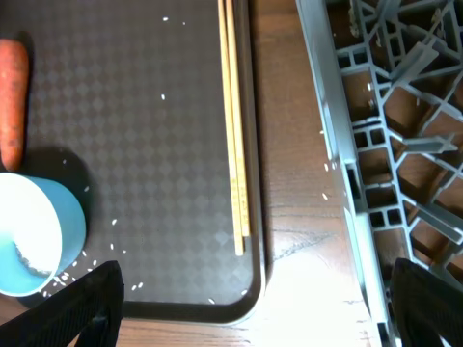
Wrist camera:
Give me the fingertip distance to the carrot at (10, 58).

approximately 14 in

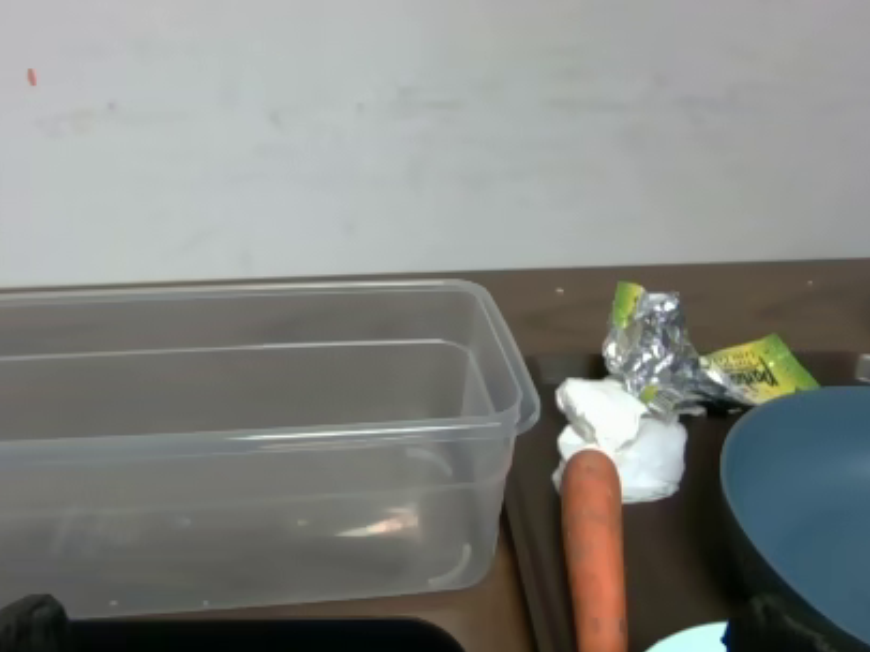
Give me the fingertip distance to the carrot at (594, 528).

approximately 9 in

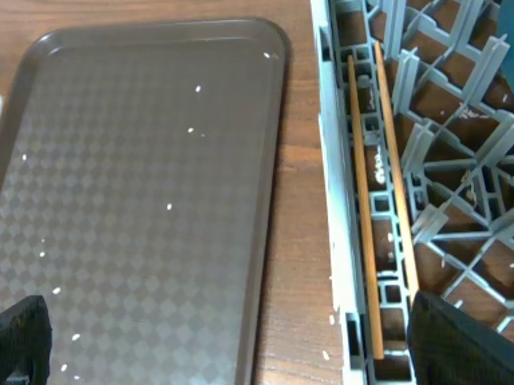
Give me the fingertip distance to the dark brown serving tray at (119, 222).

approximately 13 in

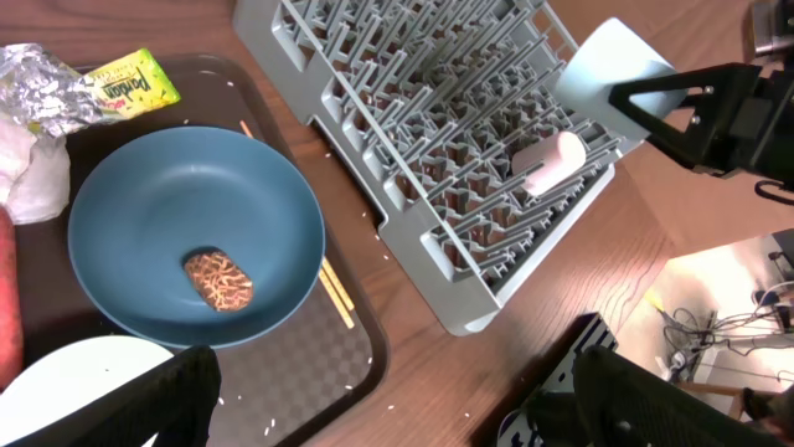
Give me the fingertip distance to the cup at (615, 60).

approximately 13 in

